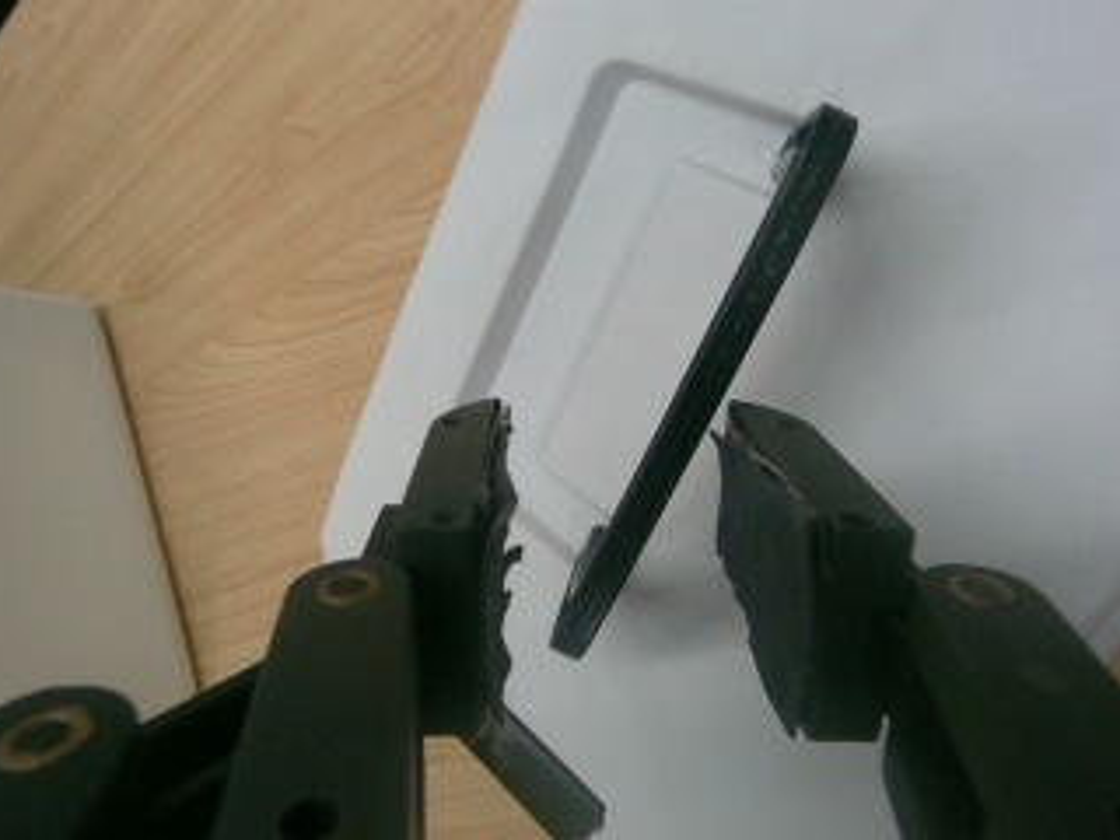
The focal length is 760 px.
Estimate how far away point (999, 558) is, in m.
0.140
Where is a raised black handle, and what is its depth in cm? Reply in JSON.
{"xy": [719, 362], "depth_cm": 11.1}
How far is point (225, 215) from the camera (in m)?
0.321
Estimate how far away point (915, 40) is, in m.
0.146
